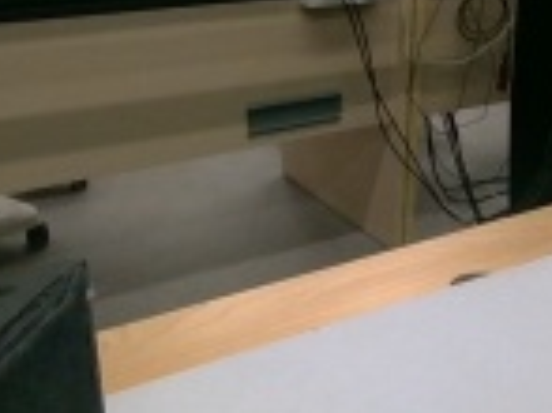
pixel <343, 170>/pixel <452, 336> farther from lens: pixel <343, 170>
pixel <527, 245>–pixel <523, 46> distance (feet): 3
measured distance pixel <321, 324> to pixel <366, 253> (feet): 5
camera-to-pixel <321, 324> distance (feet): 2
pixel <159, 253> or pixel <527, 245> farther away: pixel <159, 253>
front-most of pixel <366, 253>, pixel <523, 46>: pixel <523, 46>
